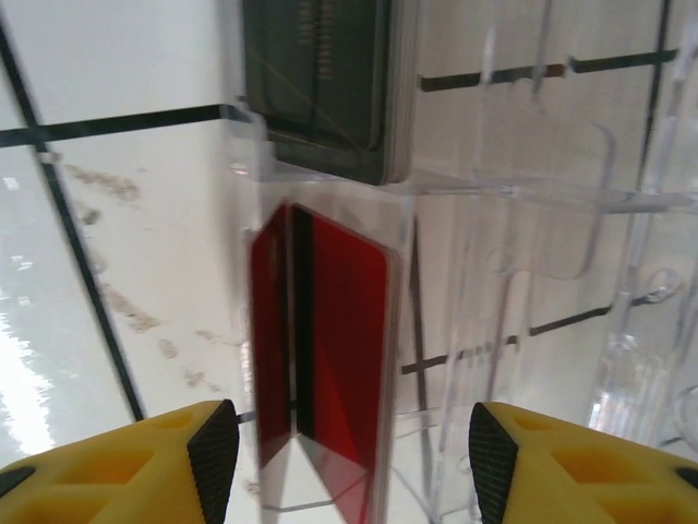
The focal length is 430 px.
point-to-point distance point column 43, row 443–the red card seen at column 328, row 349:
4 inches
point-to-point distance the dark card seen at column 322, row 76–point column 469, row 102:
3 inches
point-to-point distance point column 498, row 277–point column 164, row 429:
5 inches
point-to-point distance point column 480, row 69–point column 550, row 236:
3 inches
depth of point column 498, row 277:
6 inches
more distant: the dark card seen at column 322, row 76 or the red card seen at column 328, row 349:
the red card
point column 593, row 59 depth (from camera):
6 inches
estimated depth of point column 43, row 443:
5 inches
